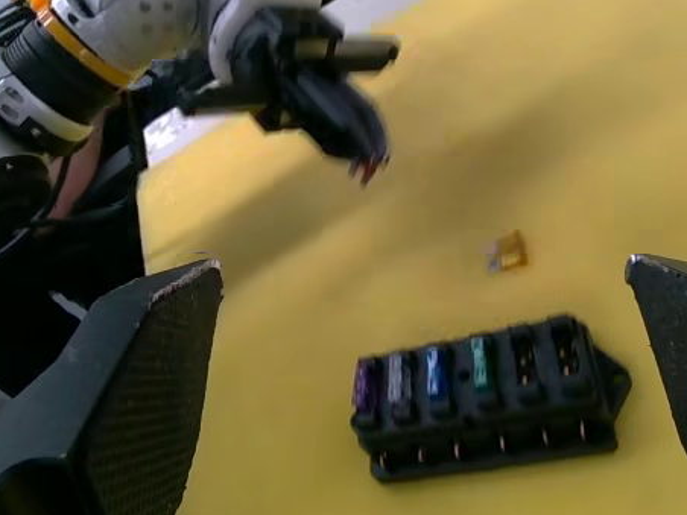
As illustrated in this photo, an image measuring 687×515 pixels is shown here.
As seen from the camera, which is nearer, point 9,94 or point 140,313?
point 140,313

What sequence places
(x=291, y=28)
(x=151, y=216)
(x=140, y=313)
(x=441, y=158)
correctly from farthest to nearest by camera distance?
(x=151, y=216) → (x=441, y=158) → (x=291, y=28) → (x=140, y=313)

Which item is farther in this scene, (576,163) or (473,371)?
(576,163)

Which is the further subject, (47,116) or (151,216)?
(151,216)

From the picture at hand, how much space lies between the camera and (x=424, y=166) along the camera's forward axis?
35.3cm

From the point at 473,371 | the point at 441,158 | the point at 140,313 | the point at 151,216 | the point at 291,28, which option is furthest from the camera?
the point at 151,216

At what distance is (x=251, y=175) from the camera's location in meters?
0.439

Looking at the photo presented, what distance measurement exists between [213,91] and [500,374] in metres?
0.198

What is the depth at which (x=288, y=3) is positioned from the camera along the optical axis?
0.297m

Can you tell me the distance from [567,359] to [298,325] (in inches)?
6.01

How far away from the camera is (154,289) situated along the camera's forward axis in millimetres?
80

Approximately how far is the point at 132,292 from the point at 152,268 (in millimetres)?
347

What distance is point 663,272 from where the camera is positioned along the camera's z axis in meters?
0.088

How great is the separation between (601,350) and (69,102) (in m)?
0.321

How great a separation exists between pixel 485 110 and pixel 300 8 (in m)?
0.131

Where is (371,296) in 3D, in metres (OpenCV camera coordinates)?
(0.015, 0.020, 0.309)

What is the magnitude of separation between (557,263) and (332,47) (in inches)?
6.36

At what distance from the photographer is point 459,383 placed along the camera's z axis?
0.721ft

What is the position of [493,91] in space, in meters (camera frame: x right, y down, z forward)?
(0.096, -0.105, 0.370)

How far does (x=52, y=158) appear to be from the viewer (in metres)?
0.387

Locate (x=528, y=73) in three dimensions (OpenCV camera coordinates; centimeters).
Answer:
(11.7, -11.6, 36.5)

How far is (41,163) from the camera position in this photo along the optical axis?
0.379 meters

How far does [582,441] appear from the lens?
20.7 cm
